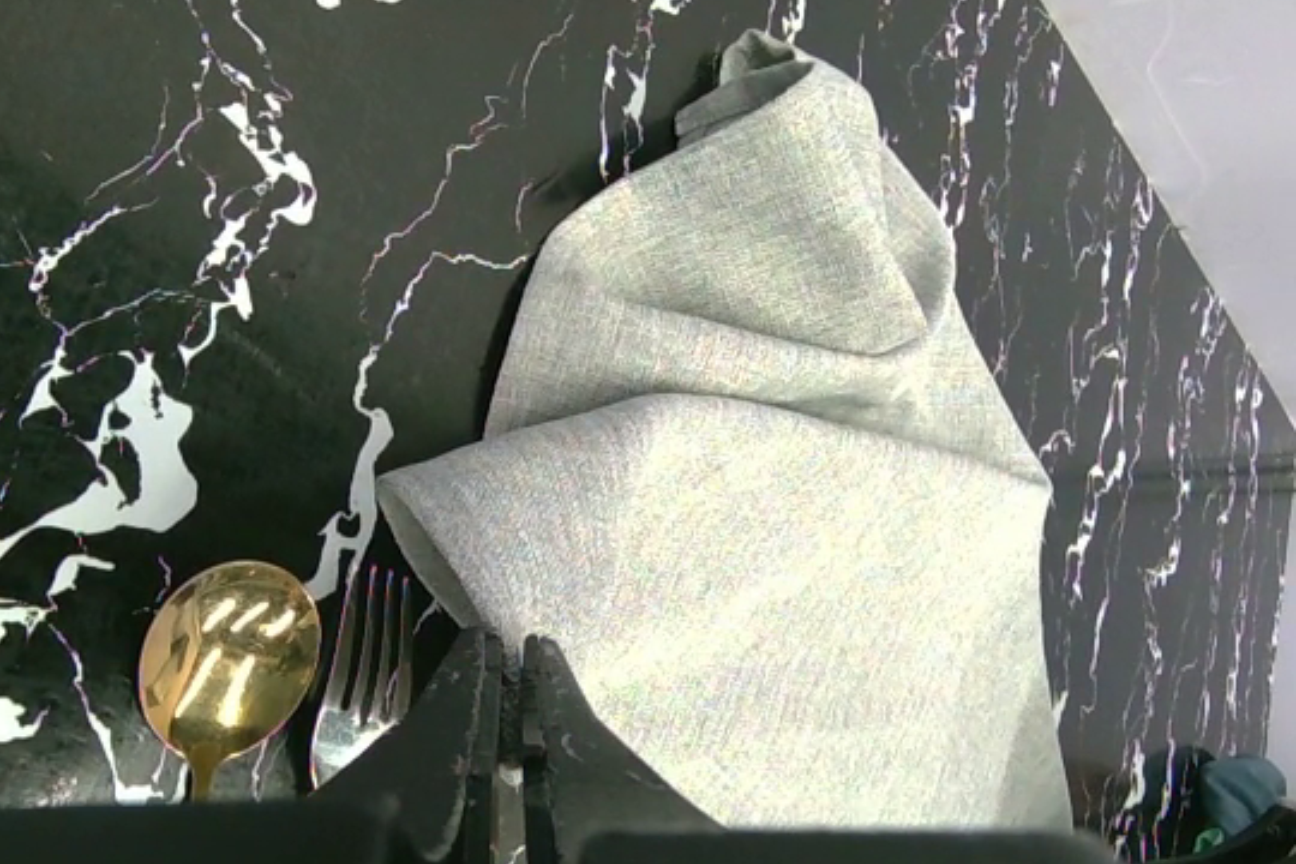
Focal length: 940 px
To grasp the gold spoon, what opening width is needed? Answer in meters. approximately 0.043 m
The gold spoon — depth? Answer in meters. approximately 0.199 m
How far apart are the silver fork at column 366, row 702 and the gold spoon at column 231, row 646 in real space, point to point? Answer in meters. approximately 0.051 m
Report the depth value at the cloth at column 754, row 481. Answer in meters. approximately 0.301 m
